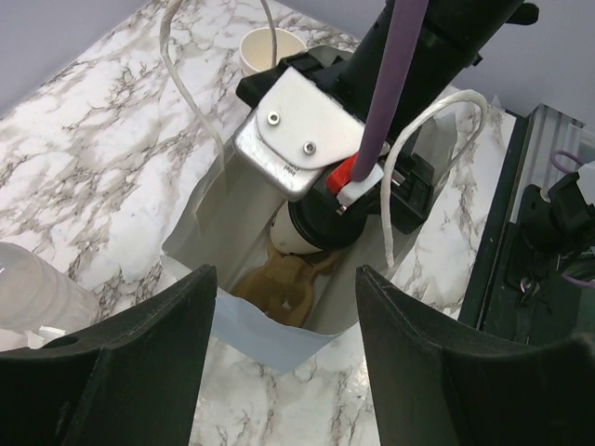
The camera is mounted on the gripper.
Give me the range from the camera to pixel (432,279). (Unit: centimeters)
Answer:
51.5 cm
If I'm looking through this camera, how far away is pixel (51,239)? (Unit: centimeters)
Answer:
45.7 cm
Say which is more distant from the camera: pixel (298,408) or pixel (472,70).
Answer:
pixel (472,70)
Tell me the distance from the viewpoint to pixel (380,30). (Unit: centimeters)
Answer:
19.3 cm
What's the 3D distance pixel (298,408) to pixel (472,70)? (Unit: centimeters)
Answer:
68.0 cm
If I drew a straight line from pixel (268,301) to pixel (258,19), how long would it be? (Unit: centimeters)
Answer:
55.4 cm
